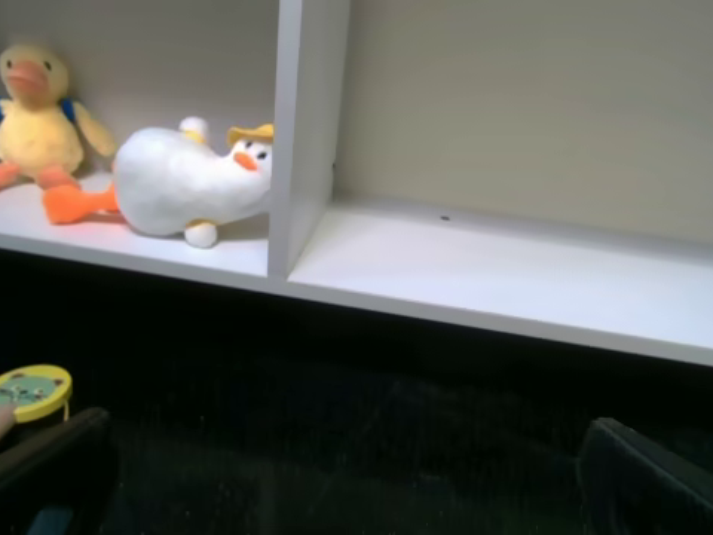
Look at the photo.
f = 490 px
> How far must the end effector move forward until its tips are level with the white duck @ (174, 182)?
0.243 meters
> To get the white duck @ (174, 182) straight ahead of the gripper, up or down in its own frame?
down
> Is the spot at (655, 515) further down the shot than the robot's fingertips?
yes
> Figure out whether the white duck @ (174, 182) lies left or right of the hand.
left
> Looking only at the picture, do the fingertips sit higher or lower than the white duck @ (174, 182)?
lower
